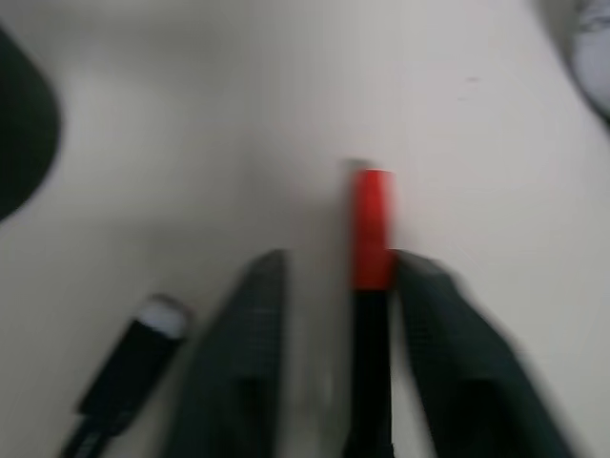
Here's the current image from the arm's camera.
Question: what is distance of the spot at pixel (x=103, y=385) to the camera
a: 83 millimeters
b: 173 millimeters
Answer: a

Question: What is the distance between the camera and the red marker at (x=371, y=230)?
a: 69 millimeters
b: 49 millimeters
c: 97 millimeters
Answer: c

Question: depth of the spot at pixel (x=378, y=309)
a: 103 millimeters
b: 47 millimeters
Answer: a

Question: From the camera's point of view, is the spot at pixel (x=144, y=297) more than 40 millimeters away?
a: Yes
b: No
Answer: a

